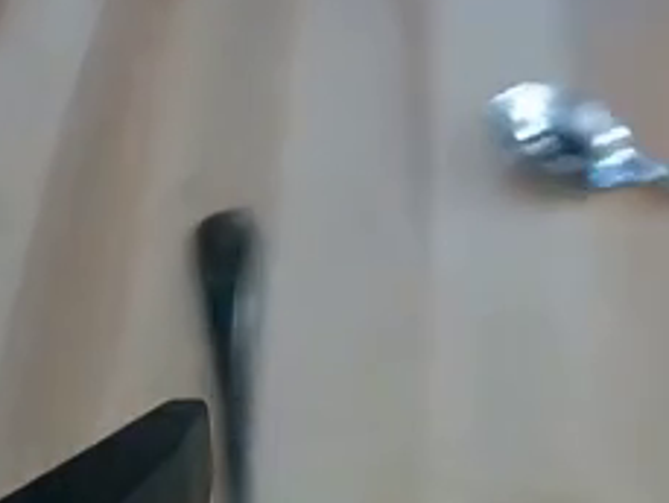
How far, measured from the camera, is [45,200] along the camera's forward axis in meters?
0.31

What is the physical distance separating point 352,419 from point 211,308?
0.06 meters

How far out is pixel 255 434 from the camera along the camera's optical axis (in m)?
0.25

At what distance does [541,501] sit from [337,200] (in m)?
0.11

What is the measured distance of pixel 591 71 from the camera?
298 mm

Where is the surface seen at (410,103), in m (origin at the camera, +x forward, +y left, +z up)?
(0.304, -0.025, 0.047)

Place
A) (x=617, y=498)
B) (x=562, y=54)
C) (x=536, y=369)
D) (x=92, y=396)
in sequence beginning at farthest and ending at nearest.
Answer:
1. (x=562, y=54)
2. (x=92, y=396)
3. (x=536, y=369)
4. (x=617, y=498)

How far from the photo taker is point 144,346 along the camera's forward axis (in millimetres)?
272

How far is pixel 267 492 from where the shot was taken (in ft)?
0.79

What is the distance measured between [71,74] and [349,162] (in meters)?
0.11

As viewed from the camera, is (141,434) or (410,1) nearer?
(141,434)

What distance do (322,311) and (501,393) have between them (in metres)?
0.06

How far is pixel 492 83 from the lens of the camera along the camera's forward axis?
0.994 ft

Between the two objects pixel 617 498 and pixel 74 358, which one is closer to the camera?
pixel 617 498

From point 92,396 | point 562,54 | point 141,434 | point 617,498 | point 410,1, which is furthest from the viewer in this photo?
point 410,1

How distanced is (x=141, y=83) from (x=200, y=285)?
9.0 cm

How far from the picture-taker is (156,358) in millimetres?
269

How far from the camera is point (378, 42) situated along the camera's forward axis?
1.060 feet

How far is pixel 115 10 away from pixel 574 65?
0.17 m

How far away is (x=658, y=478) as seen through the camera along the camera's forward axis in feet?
0.73

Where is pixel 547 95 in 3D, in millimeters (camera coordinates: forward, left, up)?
(279, -64, 46)

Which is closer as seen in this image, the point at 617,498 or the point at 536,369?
the point at 617,498

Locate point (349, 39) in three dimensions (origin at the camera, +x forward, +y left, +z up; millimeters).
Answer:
(327, -6, 72)
